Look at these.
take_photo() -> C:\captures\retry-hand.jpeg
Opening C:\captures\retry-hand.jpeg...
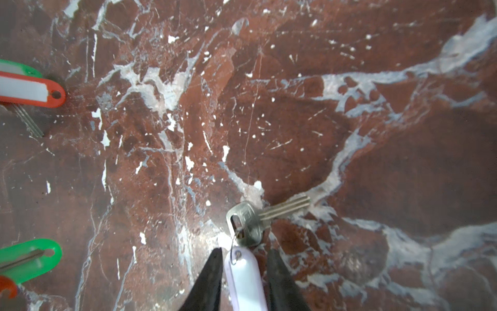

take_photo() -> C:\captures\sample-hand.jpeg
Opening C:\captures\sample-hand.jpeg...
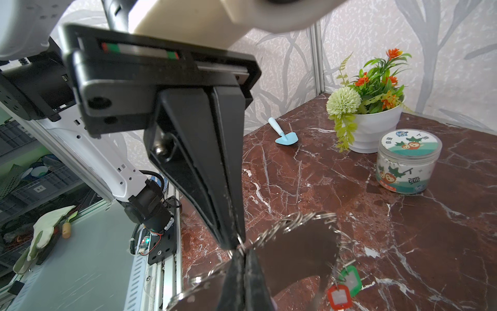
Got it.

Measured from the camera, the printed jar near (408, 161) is 29.8 centimetres away.
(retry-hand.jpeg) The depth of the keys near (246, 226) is 11.2 centimetres.
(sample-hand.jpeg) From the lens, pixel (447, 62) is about 41.5 centimetres away.
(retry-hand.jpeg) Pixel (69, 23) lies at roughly 16.2 centimetres from the camera.
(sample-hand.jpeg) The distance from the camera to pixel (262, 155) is 59.3 centimetres.
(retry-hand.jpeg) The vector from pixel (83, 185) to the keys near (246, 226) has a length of 15.0 centimetres.
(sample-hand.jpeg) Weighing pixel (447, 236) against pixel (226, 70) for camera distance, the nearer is pixel (226, 70).
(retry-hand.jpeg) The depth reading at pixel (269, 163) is 10.8 centimetres.
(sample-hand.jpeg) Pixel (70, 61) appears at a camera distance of 6.6 centimetres.
